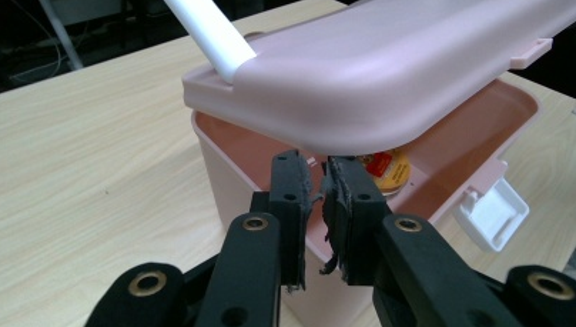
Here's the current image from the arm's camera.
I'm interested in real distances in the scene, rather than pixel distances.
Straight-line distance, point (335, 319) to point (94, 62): 1.877 metres.
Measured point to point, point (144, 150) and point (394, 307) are 0.346 metres apart.
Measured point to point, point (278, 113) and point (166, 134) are 0.301 metres apart.
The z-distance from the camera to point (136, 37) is 1.802 metres.
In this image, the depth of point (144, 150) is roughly 0.355 metres.
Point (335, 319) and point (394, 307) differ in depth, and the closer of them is point (394, 307).
